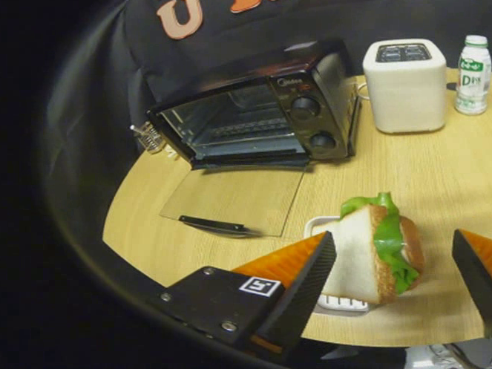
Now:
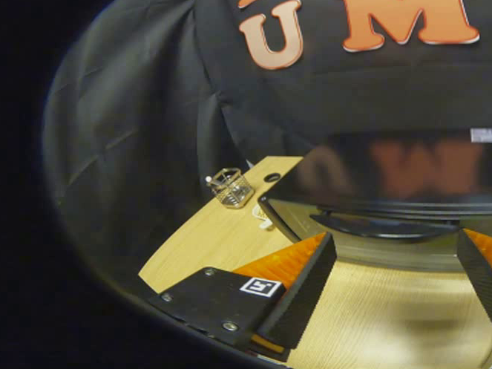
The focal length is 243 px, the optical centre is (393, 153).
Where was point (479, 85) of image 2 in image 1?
[341, 22]
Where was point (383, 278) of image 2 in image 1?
[238, 180]
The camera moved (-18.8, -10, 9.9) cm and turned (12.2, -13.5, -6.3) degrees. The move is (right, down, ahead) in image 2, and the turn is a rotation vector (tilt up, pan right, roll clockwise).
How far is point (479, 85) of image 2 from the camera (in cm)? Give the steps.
Match in image 1: (341, 22)
Lens distortion: too large to triangulate
Depth by eye ≈ 61.1 cm
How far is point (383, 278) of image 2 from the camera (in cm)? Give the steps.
Match in image 1: (238, 180)
Lens distortion: too large to triangulate
Depth by eye ≈ 32.9 cm
